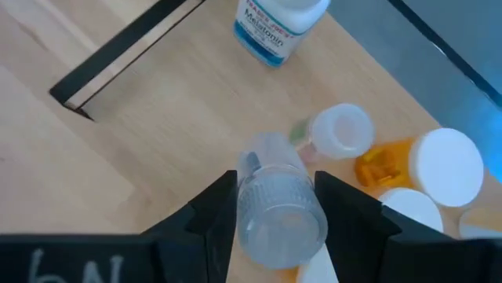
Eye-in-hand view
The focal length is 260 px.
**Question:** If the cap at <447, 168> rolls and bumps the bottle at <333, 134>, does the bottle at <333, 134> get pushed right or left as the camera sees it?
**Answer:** Left.

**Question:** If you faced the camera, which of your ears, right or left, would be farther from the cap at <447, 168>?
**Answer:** Right.

